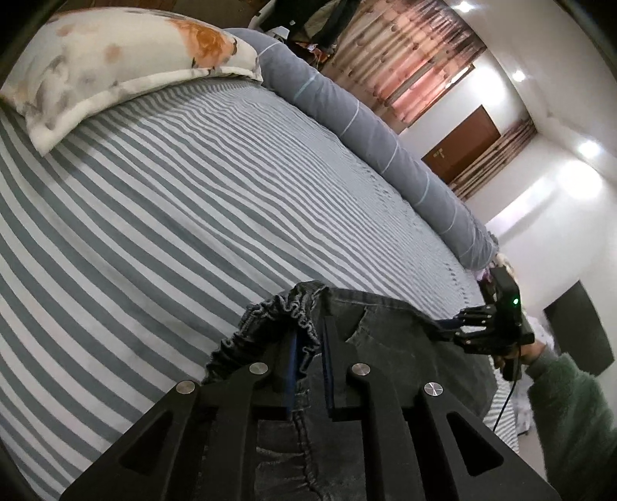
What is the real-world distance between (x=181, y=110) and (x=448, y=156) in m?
3.756

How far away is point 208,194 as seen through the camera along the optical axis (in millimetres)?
191

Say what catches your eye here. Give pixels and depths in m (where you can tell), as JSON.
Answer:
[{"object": "pants", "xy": [385, 327], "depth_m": 0.246}, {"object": "door", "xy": [463, 147], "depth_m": 2.735}, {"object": "floral pillow", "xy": [116, 57]}, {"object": "long grey bolster", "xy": [367, 127], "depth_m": 0.678}]

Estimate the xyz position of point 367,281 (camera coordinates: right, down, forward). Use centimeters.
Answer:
(7.0, 2.5, 28.3)

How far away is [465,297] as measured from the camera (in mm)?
675

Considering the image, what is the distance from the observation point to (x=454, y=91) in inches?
86.71

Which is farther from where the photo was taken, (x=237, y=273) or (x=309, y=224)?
(x=309, y=224)

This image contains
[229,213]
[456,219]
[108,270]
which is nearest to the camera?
[108,270]

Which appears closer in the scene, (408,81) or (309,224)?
(309,224)

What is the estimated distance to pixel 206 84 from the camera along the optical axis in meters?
0.315

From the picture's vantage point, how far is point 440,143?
278.8 cm

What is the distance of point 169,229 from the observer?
14.6 centimetres

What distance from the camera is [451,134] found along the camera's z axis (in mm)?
2656

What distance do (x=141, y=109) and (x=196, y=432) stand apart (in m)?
0.309

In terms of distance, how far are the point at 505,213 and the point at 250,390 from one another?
141.80 inches

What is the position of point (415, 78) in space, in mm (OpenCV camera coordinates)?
(1369, -2366, 2180)

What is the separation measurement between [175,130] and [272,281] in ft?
0.659

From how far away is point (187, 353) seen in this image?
112 millimetres
